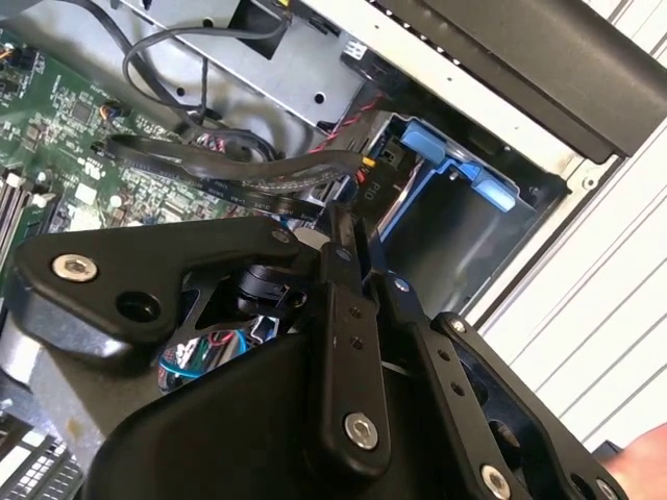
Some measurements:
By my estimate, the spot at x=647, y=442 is 0.478 m from the camera.
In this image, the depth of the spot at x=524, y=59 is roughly 0.130 m.
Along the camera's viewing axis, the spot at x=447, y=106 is 0.151 m out.
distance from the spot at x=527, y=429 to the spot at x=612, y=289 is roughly 0.298 m
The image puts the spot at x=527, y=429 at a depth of 0.092 m.
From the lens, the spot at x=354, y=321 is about 0.091 m away.
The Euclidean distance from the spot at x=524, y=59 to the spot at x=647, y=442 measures 0.547 m.
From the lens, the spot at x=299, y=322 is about 0.101 m away.
